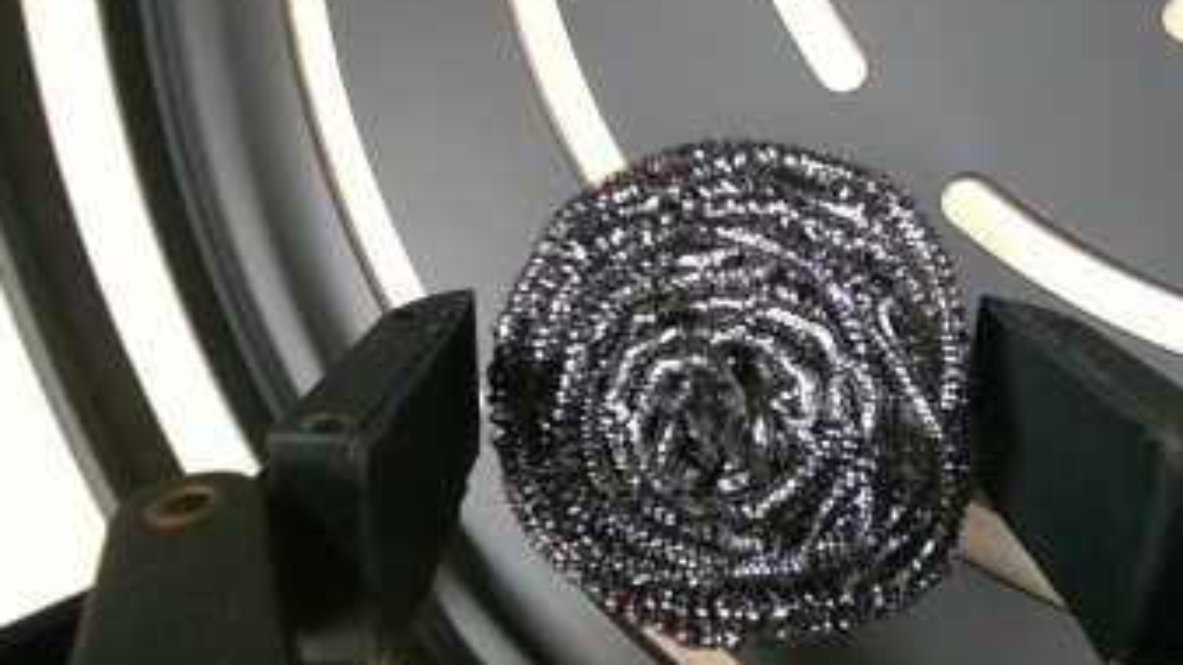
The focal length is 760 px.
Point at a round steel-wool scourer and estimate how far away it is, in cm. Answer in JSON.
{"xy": [726, 376], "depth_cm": 7.3}
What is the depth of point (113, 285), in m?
0.142
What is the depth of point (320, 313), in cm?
13.3
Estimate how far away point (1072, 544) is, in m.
0.072
